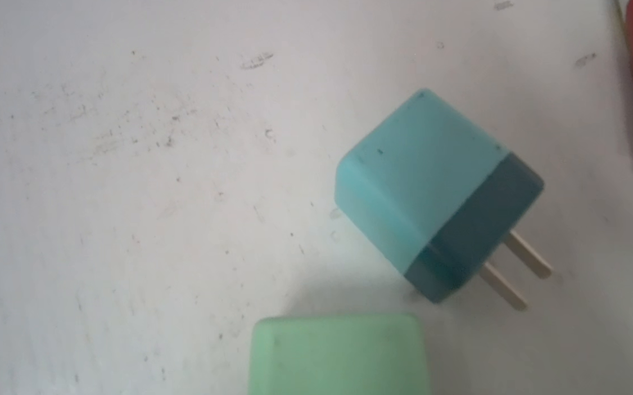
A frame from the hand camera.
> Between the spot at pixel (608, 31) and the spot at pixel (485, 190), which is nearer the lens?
The spot at pixel (485, 190)
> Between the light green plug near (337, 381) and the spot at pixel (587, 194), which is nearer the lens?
The light green plug near (337, 381)
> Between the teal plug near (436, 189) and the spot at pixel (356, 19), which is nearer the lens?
The teal plug near (436, 189)
